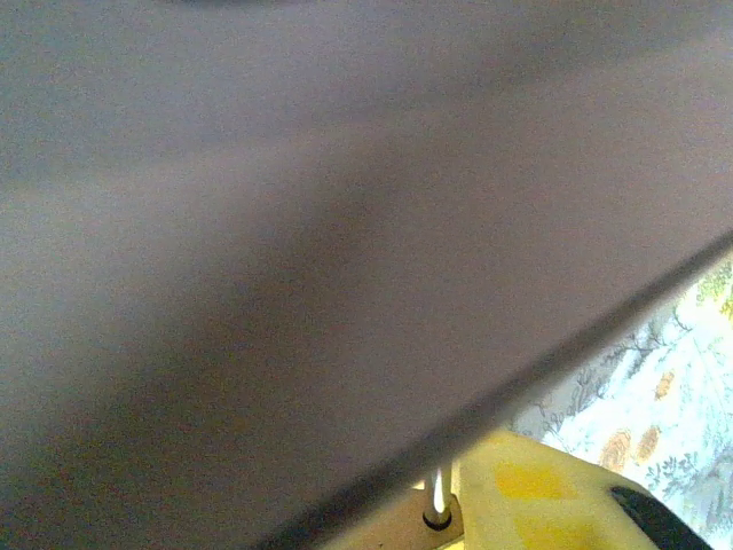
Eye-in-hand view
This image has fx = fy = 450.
<question>Which one is farther, camera-wise: the point at (280, 178) or the point at (609, 202)?</question>
<answer>the point at (609, 202)</answer>
<question>Which one is farther, camera-wise: the point at (381, 152) or the point at (607, 416)?</question>
<answer>the point at (607, 416)</answer>
<question>Which one is farther, camera-wise: the point at (198, 62) or the point at (530, 80)?</question>
<answer>the point at (530, 80)</answer>
<question>Can you tell if the point at (400, 198) is more than 300 millimetres away from the camera? Write 1 for yes and 0 for no.</question>
<answer>0</answer>
